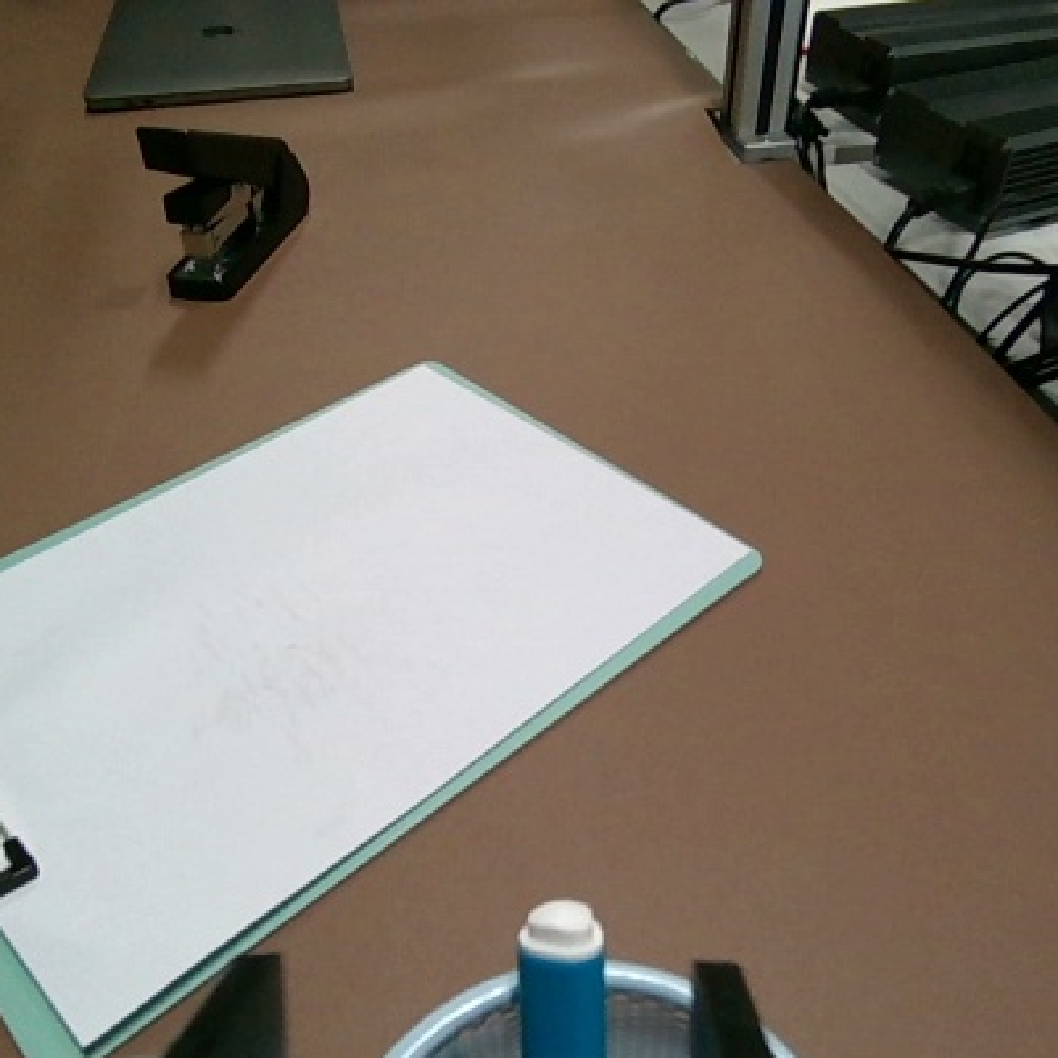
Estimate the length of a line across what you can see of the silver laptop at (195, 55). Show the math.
Actual size ≈ 21.6 cm
Endpoints: (98, 55), (346, 55)
Size in pixels = 346 − 98 = 248 px
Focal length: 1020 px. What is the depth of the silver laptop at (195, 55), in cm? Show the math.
Depth = focal length × actual size / size in pixels = 1020 × 21.6 / 248 = 88.8 cm
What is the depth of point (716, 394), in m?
0.512
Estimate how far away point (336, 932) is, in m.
0.304
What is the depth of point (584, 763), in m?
0.348
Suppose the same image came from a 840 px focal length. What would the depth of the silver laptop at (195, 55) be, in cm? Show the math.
Depth = focal length × actual size / size in pixels = 840 × 21.6 / 248 = 73.2 cm
